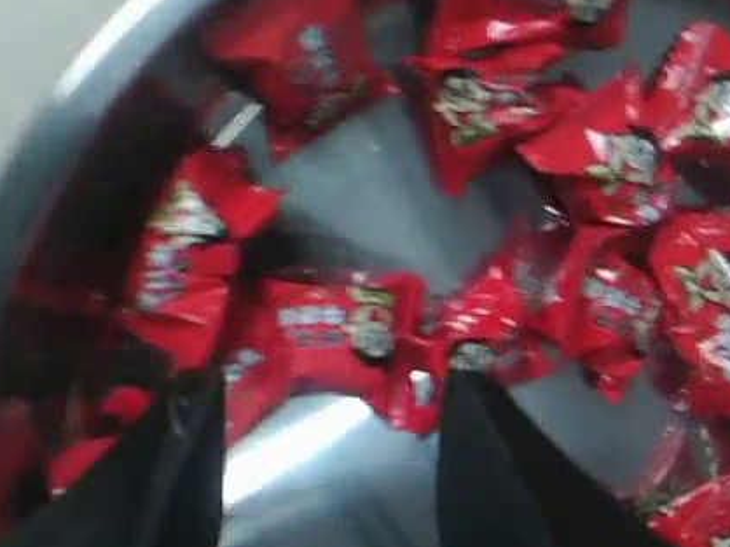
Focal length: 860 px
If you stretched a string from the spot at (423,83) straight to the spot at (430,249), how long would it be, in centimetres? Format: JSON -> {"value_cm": 3.6}
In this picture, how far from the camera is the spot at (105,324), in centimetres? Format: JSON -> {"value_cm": 16.6}
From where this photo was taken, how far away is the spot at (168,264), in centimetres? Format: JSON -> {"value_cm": 15.5}
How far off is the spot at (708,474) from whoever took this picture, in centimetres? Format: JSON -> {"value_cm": 19.6}
